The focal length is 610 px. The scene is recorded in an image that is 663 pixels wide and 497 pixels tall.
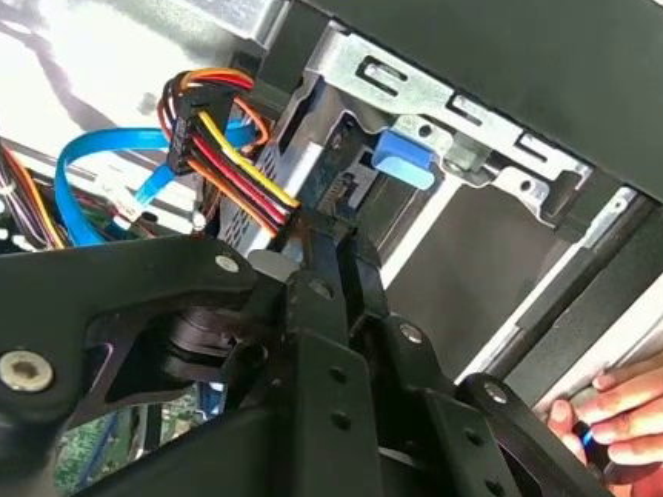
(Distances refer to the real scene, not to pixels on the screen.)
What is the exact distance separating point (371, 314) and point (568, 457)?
48 millimetres

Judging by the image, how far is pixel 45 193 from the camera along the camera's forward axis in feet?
0.85

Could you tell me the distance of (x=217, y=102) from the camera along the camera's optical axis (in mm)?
169

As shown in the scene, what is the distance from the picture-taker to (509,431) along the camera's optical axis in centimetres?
11.5

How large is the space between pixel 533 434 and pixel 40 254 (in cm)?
9.2

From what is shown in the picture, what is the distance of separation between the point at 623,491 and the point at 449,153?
43.4 centimetres

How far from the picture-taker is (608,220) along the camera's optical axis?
0.18 meters

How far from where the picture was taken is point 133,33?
0.952 feet

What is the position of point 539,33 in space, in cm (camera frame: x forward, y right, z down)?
(14.3, 4.6, -4.8)

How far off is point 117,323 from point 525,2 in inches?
4.34

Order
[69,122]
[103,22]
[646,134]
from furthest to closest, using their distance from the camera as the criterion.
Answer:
[69,122]
[103,22]
[646,134]

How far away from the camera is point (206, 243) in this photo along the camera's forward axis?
11.5cm

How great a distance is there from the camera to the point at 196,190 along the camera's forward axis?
320mm

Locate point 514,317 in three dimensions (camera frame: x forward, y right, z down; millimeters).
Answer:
(194, 57, 22)

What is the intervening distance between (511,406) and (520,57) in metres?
0.08

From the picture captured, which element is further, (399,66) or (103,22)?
(103,22)

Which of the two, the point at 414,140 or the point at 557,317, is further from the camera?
the point at 557,317

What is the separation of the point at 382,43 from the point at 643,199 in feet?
0.30

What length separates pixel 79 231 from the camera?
15.5 centimetres

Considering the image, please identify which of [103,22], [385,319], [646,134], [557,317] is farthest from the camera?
[103,22]

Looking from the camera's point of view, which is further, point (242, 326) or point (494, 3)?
point (494, 3)

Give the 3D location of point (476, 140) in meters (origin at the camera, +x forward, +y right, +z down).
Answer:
(0.173, 0.040, -0.029)

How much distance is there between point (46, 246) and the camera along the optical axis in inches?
10.61
